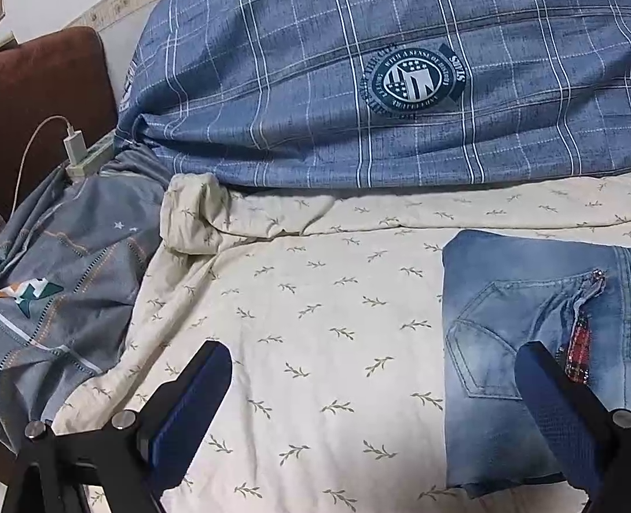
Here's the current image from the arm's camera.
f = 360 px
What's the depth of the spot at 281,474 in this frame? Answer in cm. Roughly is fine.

24

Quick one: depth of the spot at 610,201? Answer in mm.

347

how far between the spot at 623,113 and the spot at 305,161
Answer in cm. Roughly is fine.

53

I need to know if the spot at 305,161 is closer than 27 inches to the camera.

Yes

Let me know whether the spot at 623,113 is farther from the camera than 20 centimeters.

Yes

